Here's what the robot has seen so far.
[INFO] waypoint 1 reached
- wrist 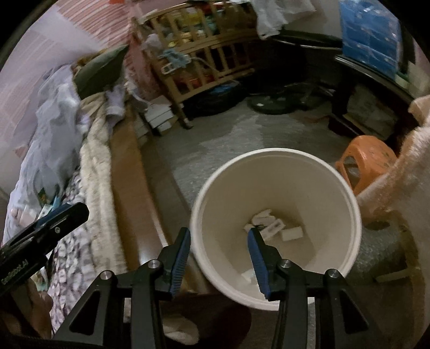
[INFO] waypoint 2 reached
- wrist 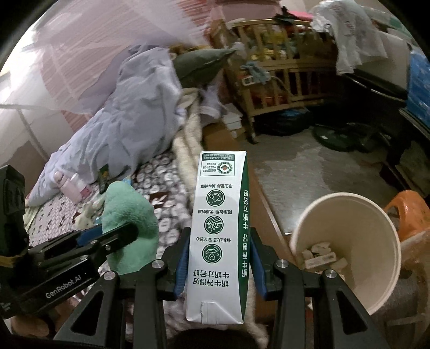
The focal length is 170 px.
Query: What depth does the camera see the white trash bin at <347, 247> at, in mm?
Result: 350 millimeters
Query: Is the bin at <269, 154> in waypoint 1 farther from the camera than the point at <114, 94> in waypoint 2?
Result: Nope
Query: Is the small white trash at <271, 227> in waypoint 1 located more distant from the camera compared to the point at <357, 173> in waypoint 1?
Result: Nope
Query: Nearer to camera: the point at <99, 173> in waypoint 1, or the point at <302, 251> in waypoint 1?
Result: The point at <99, 173> in waypoint 1
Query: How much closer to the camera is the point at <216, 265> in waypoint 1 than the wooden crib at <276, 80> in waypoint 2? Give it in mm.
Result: 565 millimeters
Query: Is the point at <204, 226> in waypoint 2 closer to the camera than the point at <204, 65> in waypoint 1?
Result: Yep
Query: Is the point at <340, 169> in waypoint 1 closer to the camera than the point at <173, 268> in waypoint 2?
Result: Nope
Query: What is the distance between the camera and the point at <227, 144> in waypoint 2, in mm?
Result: 374 millimeters
